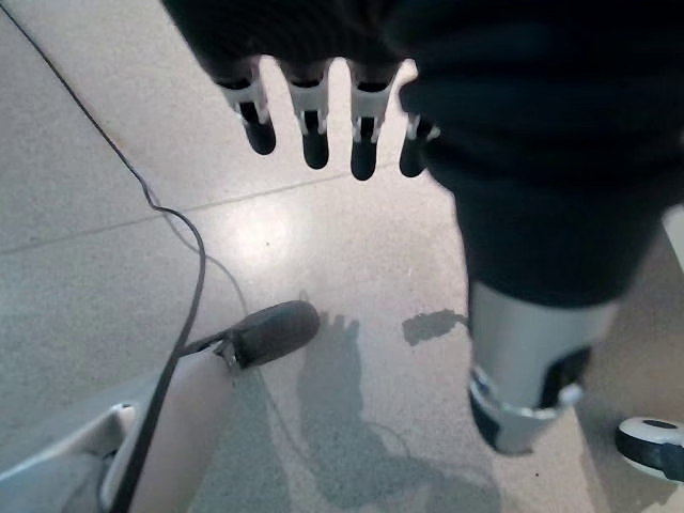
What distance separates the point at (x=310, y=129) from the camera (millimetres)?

184mm

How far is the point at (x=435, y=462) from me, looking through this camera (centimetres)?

48.5cm

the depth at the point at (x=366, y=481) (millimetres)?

467mm

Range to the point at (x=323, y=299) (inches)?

19.6in

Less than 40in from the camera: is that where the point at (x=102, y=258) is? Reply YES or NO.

YES

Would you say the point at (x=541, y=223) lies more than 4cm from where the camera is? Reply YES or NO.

YES

